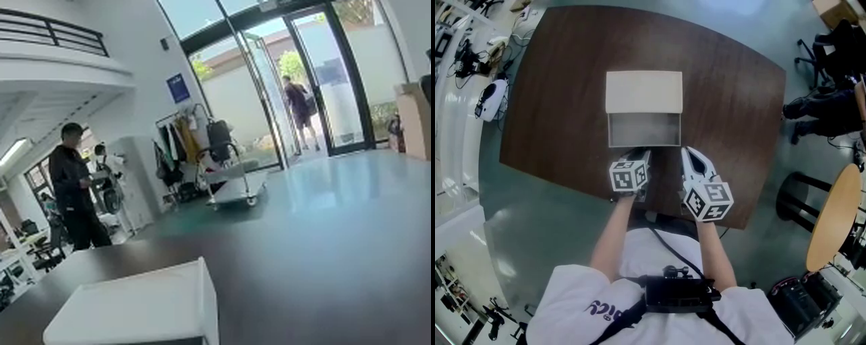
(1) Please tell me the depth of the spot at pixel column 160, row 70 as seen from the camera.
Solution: ~398 cm
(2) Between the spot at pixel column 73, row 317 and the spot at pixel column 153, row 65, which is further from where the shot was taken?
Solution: the spot at pixel column 153, row 65
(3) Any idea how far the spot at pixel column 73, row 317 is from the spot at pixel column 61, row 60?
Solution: ~319 cm
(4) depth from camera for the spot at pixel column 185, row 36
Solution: ~403 cm
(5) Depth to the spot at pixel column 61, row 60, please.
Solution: ~236 cm
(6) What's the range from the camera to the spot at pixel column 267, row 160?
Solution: ~442 cm
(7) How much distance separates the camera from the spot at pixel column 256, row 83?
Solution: ~411 cm
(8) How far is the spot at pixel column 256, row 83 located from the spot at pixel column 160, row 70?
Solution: ~166 cm
